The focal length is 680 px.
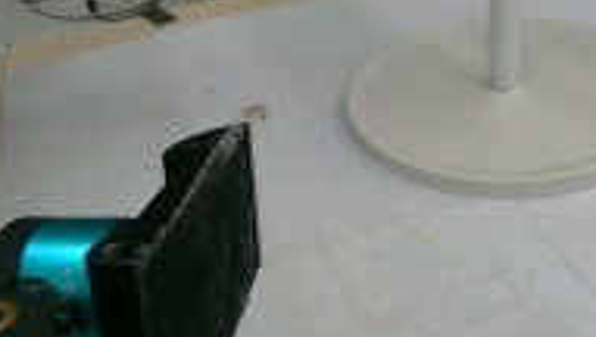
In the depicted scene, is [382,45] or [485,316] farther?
[382,45]

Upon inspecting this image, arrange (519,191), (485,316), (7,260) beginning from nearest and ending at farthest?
(7,260), (485,316), (519,191)

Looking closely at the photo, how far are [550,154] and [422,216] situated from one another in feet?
0.267

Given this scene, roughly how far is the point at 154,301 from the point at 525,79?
0.399 metres

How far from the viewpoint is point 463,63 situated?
460mm

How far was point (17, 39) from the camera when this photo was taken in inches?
83.24

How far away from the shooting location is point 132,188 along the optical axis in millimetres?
421

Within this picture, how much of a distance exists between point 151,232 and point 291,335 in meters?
0.242

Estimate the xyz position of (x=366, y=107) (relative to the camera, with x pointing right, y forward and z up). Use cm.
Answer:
(4.5, 43.4, 3.9)

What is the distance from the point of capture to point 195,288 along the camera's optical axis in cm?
8.3

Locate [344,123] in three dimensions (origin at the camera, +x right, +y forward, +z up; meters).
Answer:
(0.032, 0.442, 0.030)

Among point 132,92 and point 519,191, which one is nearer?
point 519,191

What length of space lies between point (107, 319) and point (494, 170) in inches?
12.36

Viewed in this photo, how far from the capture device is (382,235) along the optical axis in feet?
1.147

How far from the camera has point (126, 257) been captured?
71 mm

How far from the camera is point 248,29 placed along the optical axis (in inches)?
23.13

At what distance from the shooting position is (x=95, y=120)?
1.635 feet

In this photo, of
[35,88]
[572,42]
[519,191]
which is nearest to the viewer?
[519,191]

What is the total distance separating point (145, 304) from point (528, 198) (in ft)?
1.025

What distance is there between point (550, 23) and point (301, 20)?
0.213m

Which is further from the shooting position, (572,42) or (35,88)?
(35,88)

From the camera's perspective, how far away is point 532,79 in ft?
1.400

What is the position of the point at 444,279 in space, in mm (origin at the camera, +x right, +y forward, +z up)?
(70, 317, -53)
